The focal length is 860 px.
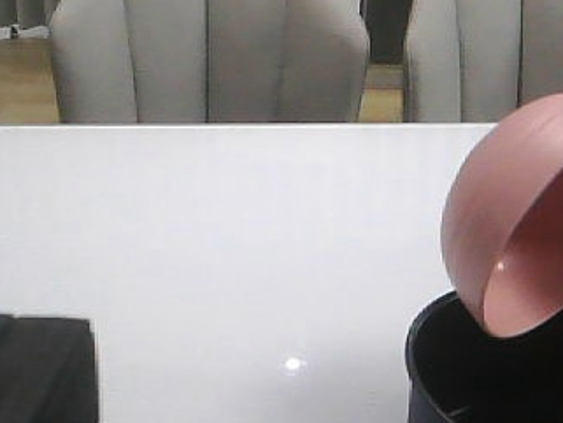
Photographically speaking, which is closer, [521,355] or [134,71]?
[521,355]

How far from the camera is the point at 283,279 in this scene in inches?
26.24

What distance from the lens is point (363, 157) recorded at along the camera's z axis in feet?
2.94

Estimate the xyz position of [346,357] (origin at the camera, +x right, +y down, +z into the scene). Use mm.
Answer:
(44, 97, 577)

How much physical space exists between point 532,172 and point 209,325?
0.30 meters

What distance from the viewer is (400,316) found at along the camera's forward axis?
622 mm

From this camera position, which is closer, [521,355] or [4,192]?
[521,355]

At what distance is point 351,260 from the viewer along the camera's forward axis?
2.286 feet

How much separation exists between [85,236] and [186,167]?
162mm

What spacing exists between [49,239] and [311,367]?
0.27m

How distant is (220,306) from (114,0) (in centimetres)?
82.6

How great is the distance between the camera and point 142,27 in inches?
53.72

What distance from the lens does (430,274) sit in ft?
2.23

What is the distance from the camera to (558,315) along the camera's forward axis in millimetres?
493

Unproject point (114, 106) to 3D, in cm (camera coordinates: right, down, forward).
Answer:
(-25.5, -16.3, 135.5)

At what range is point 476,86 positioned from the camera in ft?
4.67

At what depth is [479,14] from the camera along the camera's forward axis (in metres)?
1.40

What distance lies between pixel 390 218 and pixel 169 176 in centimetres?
22.0

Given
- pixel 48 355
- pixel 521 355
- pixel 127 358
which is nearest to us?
pixel 48 355

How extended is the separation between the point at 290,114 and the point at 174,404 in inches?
36.27

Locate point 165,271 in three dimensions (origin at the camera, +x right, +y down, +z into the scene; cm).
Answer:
(-8.8, 4.6, 67.7)

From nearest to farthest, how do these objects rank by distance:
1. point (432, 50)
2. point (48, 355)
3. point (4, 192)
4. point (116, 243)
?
1. point (48, 355)
2. point (116, 243)
3. point (4, 192)
4. point (432, 50)

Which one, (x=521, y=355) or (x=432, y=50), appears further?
(x=432, y=50)
